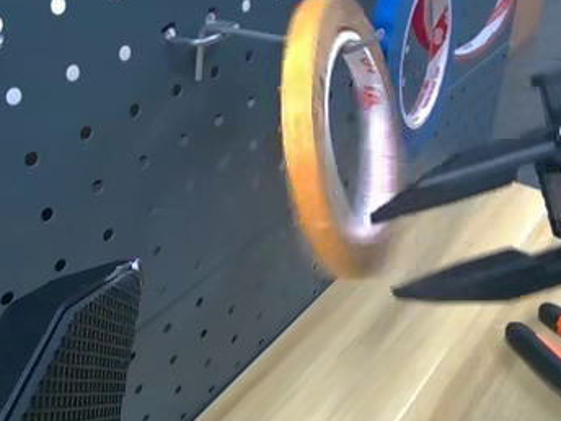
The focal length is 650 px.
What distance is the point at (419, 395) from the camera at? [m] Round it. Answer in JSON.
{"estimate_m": 0.37}
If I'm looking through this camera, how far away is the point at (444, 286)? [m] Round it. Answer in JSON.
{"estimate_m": 0.25}
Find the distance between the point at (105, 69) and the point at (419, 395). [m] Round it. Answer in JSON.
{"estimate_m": 0.25}
